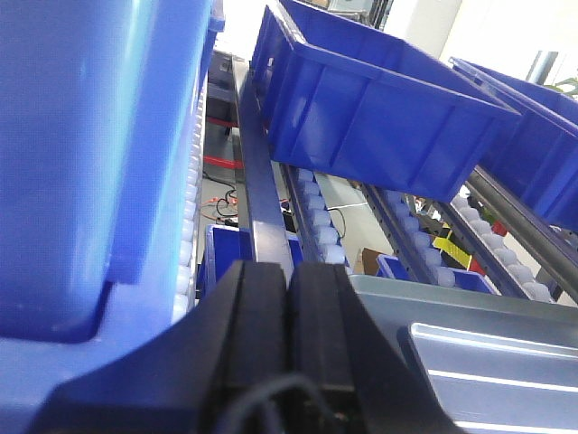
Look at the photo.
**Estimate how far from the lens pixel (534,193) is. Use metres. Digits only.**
0.737

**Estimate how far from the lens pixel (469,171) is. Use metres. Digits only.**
0.680

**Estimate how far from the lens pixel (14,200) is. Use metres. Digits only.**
0.135

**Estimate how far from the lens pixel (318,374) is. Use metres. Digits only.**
0.073

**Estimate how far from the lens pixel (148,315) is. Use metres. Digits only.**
0.099

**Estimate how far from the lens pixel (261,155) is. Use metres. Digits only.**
0.622

